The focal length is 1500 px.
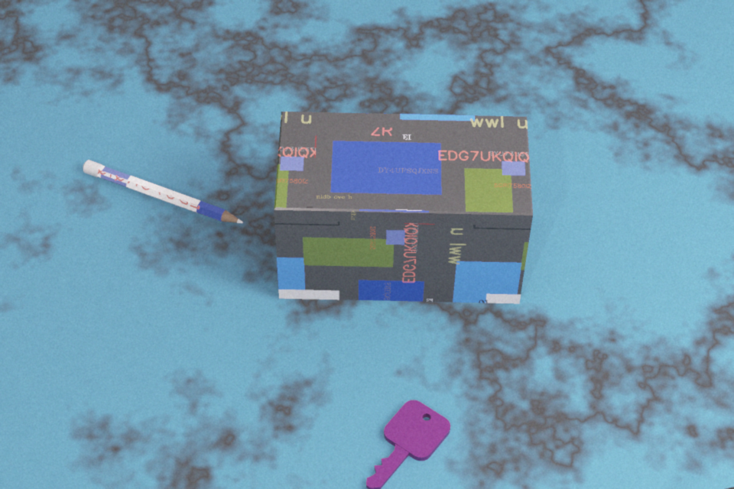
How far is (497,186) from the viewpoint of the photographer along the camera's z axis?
702mm

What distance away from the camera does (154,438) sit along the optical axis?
699 mm

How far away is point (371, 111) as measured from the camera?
2.716 ft

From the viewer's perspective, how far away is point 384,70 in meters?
0.847

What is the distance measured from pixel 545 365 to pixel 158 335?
0.189 meters

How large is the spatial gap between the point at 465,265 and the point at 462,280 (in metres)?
0.012

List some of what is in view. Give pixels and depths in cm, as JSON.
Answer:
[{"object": "box", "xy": [402, 207], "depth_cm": 69.4}]

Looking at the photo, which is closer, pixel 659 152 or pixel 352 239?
pixel 352 239

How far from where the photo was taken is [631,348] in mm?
733

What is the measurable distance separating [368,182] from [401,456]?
0.420 ft

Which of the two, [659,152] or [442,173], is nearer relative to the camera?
[442,173]

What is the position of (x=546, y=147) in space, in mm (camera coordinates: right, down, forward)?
(97, -52, 813)

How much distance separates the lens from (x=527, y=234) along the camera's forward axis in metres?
0.704

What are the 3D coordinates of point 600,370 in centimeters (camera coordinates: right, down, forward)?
(11.3, 6.1, 72.5)

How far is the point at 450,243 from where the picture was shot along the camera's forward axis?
71.0 centimetres

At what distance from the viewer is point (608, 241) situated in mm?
774
